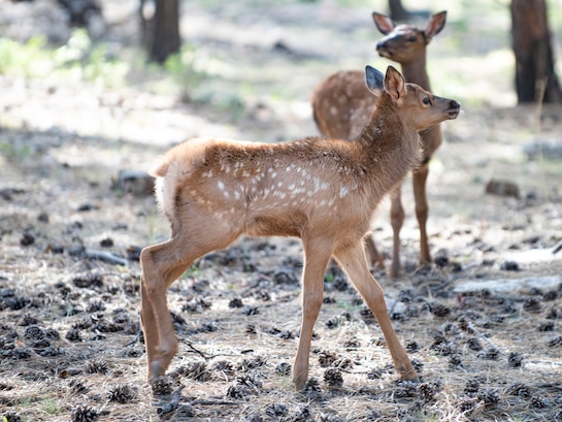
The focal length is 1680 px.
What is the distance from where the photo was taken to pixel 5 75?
3342 cm

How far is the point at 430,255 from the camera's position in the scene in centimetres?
1845

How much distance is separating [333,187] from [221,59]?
110 feet

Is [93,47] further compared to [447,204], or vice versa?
[93,47]

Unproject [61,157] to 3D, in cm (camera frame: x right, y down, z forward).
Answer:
(-331, -81, 2532)

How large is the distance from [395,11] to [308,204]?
41348mm

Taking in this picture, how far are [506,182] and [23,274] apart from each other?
32.7ft

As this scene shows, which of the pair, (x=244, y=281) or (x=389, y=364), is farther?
(x=244, y=281)

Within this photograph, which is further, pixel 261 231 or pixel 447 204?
pixel 447 204

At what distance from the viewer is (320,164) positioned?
1237 cm

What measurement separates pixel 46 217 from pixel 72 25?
98.3 ft

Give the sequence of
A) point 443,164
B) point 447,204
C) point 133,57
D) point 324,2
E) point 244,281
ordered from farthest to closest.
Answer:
point 324,2, point 133,57, point 443,164, point 447,204, point 244,281

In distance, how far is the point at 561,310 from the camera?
14.8 metres

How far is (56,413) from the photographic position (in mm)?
10431

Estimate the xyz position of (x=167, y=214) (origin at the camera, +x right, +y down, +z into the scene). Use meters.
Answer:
(-0.81, 0.02, 11.99)

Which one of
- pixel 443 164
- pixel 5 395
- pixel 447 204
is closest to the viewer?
pixel 5 395

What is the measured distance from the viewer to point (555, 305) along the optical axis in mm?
15012

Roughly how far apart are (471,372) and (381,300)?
838mm

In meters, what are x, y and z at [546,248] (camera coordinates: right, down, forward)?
(2.98, 0.42, 18.89)

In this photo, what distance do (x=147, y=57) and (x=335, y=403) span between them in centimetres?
3127

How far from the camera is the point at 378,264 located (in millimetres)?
18498

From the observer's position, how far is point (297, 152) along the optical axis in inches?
491

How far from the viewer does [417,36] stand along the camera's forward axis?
18.8m
